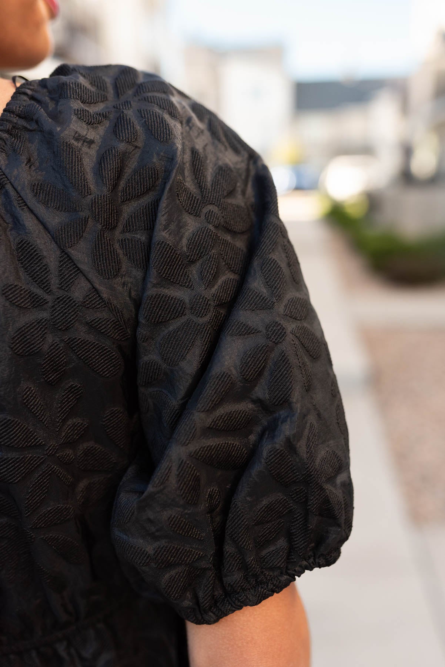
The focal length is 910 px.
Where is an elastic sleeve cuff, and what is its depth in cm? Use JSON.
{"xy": [255, 590], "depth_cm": 62.9}
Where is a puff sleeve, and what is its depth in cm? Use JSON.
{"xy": [231, 401], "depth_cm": 61.5}
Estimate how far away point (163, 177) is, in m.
0.627
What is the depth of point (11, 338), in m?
0.606
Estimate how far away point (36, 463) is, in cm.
63.1
